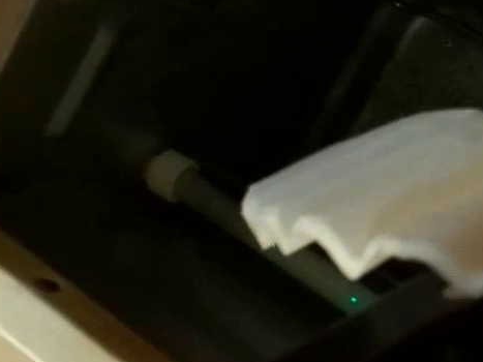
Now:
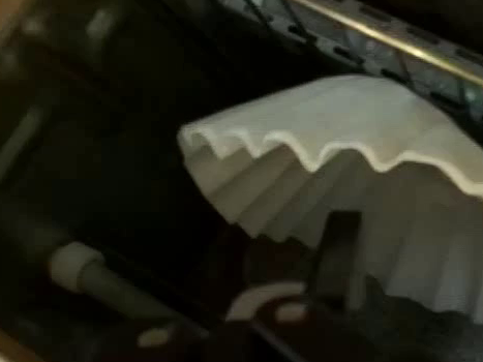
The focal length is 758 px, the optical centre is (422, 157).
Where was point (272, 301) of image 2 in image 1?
on the gripper
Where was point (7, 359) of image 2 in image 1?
[96, 338]
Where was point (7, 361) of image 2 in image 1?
[97, 340]
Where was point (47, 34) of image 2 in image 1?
out of view
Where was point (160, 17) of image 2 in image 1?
out of view
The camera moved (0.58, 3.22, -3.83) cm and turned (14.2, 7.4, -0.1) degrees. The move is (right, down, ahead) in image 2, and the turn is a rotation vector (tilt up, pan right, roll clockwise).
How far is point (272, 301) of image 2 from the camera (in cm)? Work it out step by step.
In image 1: it moves with the camera, so can't triangulate
Depth by eye ≈ 11.9 cm
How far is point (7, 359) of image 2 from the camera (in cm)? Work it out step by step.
In image 1: (96, 338)
Lens distortion: small
With the camera's turn undone = (96, 338) rotated by (-14.2, -7.4, 0.1) degrees = (-70, 576)
Shift in y = 576 − 359 = 217 px
Pixels from centre = 576 − 157 = 419 px
Depth = (focal length × move down − pixels from centre × move ahead) / shift = (758 × 3.22 − 419 × (-3.83)) / 217 = (2440.76 − (-1604.77)) / 217 = 4045.53 / 217 = 18.6 cm
